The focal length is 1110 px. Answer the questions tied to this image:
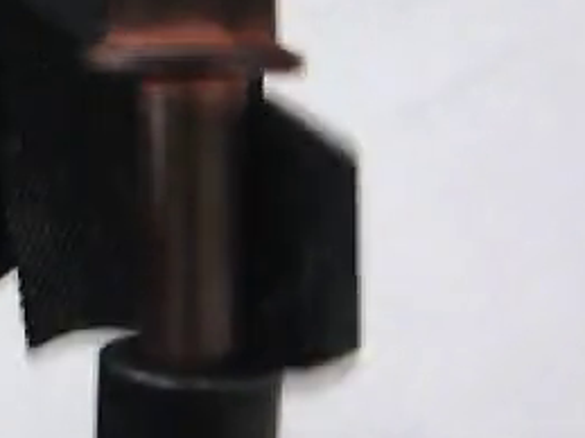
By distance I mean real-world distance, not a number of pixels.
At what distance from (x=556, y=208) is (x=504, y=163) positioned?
35mm

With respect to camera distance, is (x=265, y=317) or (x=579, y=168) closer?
(x=265, y=317)

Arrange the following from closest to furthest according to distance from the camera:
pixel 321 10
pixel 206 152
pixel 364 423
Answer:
pixel 206 152
pixel 364 423
pixel 321 10

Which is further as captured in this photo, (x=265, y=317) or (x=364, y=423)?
(x=364, y=423)

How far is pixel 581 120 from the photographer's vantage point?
1.556 ft

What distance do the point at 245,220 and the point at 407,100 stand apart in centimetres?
42.2

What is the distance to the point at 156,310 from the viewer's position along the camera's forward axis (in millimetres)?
103

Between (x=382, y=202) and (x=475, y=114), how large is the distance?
0.057 m

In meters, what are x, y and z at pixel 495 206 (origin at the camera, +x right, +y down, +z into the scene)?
(0.081, -0.005, 0.461)

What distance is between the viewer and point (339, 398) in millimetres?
427

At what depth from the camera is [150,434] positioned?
98 mm

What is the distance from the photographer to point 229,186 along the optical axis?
10.4 cm

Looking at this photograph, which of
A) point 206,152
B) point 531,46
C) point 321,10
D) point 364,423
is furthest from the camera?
point 321,10

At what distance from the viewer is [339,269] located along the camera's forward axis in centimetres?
11.3

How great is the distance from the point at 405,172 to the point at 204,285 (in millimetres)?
395

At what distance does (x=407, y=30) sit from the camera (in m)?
0.554

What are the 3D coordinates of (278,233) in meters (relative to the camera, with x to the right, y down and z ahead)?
(-0.001, 0.001, 0.111)

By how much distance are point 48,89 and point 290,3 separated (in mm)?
500

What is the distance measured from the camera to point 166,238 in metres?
0.102

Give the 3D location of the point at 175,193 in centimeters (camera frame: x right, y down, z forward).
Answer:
(-1.1, -0.2, 10.2)

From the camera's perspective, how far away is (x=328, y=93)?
1.794 ft

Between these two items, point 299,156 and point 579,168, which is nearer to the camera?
point 299,156

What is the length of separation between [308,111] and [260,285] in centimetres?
43.8
